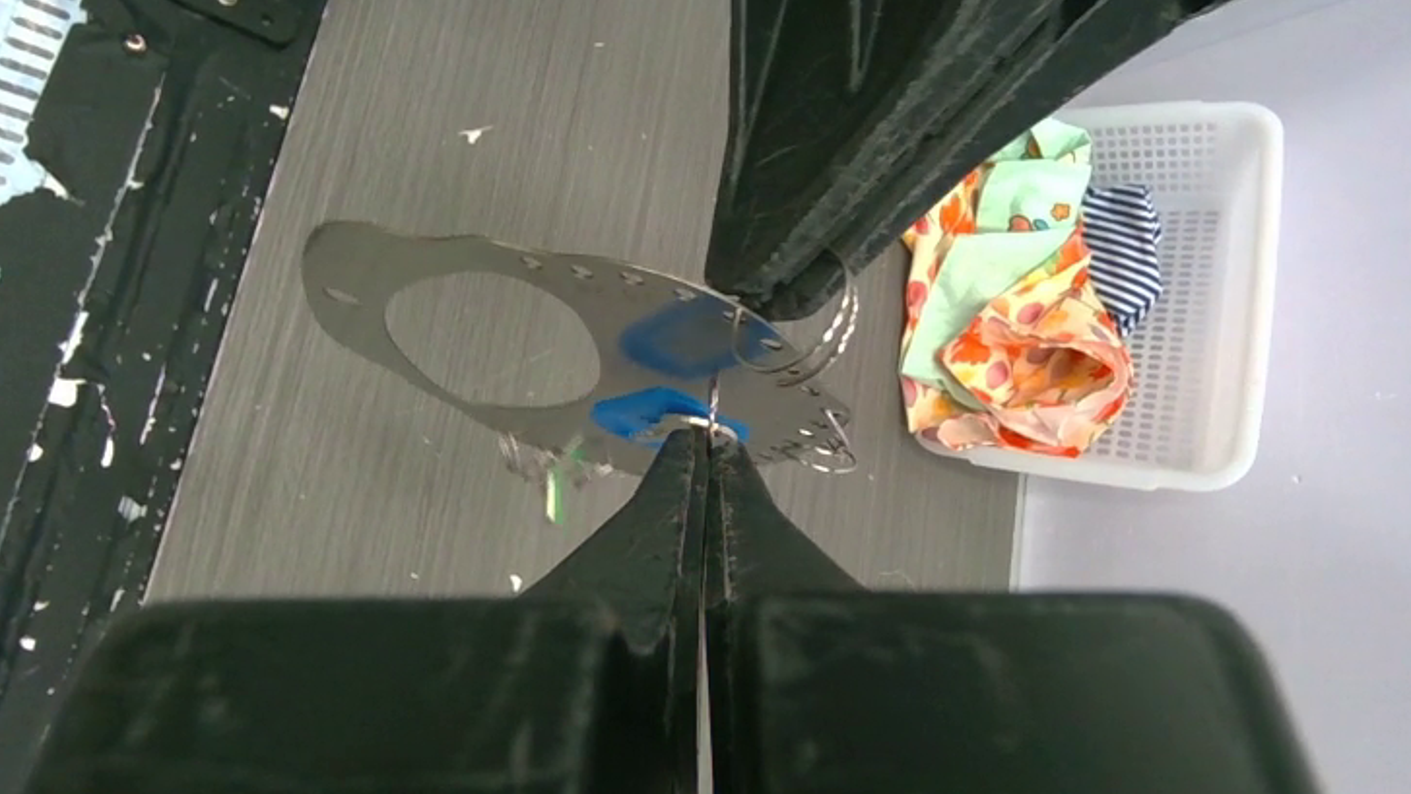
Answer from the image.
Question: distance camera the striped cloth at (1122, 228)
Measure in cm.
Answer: about 76.7cm

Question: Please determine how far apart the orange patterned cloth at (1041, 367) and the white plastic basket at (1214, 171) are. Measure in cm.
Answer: about 24.3cm

